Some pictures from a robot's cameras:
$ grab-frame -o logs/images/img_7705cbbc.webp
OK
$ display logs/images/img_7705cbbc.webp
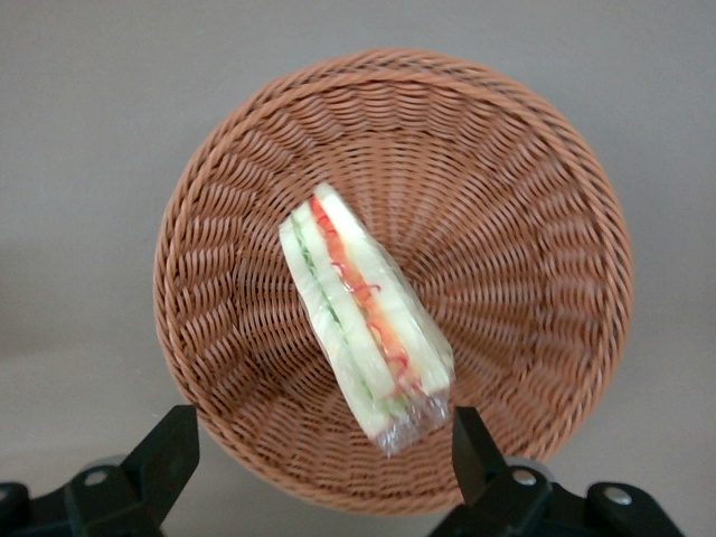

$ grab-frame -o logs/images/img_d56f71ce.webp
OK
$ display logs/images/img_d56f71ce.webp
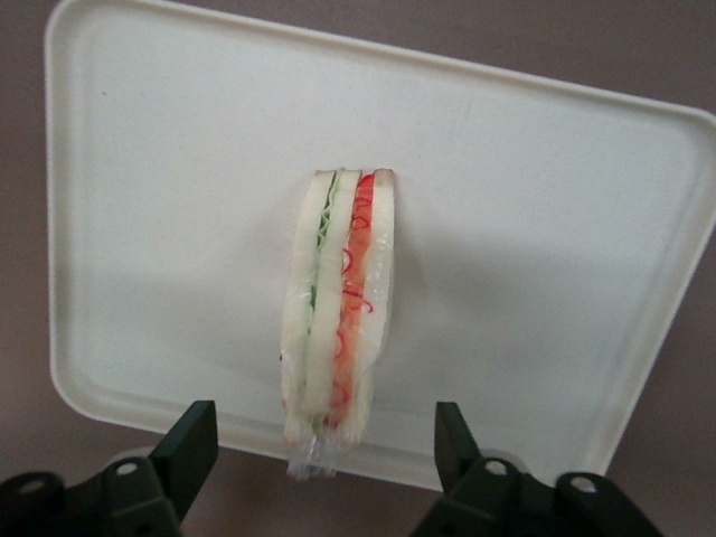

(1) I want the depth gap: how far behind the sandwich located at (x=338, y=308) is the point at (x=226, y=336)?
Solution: ~78 millimeters
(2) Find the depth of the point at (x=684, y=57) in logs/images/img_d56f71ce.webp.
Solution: ~226 millimeters
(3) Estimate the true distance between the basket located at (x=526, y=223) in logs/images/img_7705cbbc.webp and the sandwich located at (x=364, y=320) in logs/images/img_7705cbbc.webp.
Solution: ~146 millimeters
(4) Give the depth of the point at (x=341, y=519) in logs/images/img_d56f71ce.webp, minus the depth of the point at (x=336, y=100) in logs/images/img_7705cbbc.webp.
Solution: 72 millimeters
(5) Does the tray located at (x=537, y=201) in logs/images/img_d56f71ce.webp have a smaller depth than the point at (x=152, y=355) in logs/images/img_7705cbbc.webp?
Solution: yes
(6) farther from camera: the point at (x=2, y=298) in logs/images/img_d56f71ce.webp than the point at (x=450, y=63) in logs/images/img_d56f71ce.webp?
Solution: yes
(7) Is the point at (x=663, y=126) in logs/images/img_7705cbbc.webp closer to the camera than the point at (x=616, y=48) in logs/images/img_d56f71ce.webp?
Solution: no
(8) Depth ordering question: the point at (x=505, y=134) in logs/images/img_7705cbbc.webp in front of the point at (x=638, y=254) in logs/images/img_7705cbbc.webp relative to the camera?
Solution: yes
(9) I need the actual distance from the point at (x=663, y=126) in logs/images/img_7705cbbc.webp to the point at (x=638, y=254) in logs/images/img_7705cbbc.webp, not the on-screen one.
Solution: ~88 millimeters
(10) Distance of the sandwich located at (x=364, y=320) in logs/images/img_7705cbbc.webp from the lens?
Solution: ~221 millimeters
